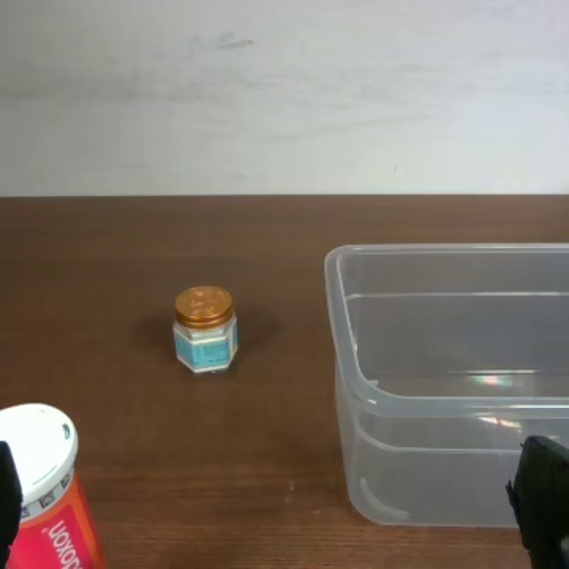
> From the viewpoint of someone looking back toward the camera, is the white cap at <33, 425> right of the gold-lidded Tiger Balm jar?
yes
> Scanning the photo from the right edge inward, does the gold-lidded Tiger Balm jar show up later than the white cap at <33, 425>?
no
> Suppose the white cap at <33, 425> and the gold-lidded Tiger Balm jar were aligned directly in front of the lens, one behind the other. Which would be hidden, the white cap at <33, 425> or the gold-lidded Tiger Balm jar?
the gold-lidded Tiger Balm jar
